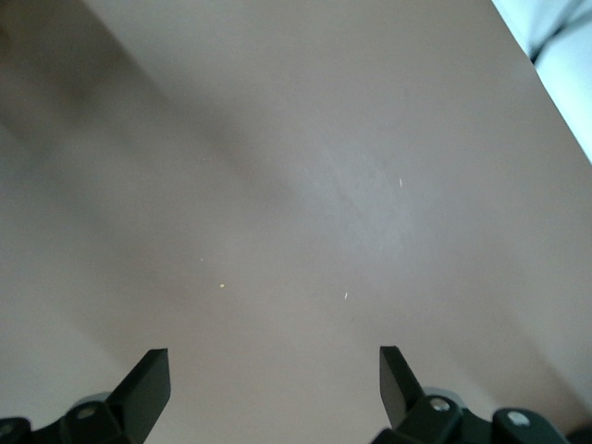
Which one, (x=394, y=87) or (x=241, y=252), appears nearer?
(x=394, y=87)

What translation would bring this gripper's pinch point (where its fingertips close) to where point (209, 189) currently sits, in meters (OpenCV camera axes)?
(-0.102, -0.103, 0.292)

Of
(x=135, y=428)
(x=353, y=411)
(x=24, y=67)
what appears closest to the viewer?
(x=135, y=428)

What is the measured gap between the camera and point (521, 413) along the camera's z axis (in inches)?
3.80

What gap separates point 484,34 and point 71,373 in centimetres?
71.0

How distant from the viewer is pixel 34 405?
0.521m

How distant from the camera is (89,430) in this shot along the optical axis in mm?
95

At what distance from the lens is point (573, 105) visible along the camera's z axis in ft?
1.457

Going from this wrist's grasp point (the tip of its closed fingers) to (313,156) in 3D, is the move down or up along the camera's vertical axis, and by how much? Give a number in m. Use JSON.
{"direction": "up", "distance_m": 0.144}

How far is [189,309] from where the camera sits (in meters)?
0.495

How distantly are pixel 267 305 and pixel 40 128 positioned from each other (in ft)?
1.185

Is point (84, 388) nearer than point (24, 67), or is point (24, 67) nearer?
point (24, 67)

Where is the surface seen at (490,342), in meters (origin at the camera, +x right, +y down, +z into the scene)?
(0.288, 0.178, 0.531)

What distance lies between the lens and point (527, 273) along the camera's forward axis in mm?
505

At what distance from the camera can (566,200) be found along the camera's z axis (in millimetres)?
480

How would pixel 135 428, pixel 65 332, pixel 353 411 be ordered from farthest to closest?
pixel 353 411
pixel 65 332
pixel 135 428

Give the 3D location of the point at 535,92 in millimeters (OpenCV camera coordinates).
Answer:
(296, -164, 443)

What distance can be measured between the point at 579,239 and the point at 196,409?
0.605 metres

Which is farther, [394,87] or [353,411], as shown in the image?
[353,411]

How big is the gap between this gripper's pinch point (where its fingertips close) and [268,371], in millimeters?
396

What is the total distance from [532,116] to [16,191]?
65.9 centimetres

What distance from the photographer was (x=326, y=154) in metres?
0.452

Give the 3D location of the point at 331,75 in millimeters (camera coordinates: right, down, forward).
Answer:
(40, -178, 429)

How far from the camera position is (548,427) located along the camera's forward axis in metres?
0.093

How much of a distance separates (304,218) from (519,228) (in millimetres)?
296

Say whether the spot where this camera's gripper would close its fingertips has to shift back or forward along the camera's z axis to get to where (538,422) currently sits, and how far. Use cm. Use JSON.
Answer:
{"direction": "back", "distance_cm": 7.0}

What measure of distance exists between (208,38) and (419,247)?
374 mm
